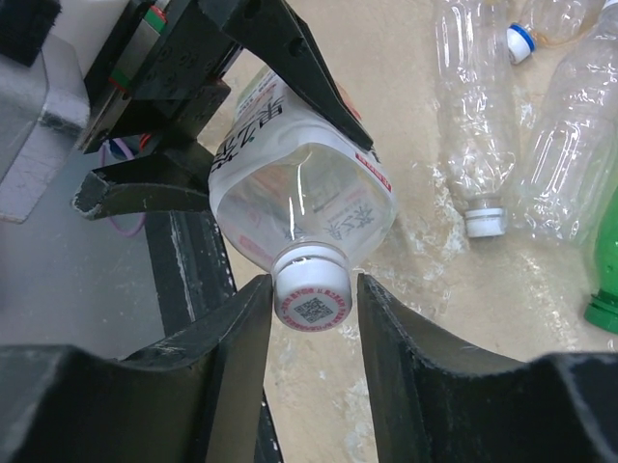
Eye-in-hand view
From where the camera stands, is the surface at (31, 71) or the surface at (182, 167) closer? the surface at (31, 71)
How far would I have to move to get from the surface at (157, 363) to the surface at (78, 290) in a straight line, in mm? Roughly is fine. about 578 mm
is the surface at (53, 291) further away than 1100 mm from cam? no
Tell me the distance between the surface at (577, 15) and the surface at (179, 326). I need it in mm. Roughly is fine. about 507 mm
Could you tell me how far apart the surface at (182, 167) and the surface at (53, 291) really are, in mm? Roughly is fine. about 510 mm
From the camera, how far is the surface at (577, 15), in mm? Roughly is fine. about 321 mm
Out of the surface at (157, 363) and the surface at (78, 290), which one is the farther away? the surface at (78, 290)
